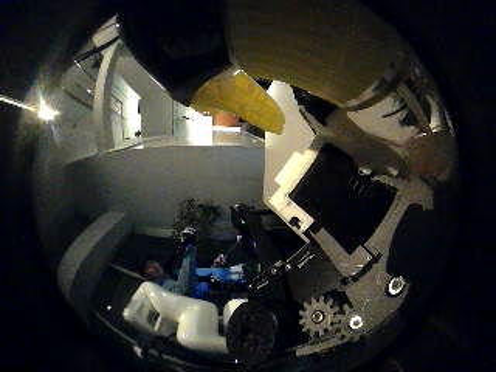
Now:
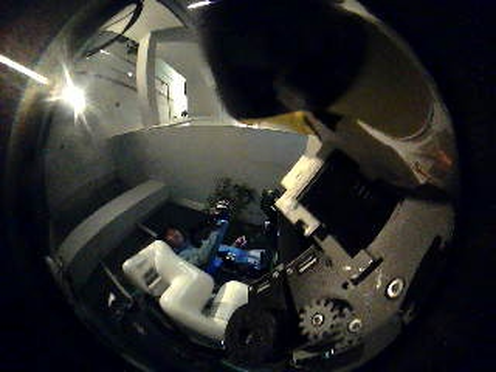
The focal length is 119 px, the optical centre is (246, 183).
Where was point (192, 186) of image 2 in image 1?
[155, 213]
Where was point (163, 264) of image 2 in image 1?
[163, 303]
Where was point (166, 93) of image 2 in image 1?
[120, 112]
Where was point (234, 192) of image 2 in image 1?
[200, 212]
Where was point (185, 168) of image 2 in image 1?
[144, 194]
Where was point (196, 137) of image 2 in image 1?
[153, 159]
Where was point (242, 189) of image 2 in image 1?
[207, 208]
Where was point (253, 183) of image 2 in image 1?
[217, 200]
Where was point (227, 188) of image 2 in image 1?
[191, 209]
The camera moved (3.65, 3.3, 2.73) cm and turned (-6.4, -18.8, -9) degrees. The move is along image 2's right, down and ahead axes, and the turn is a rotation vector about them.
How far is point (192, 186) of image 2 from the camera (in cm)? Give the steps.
In image 1: (155, 213)
Lens distortion: too large to triangulate
Depth ≈ 244.2 cm
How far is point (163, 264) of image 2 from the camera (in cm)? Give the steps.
In image 1: (163, 303)
Lens distortion: too large to triangulate
Depth ≈ 22.7 cm
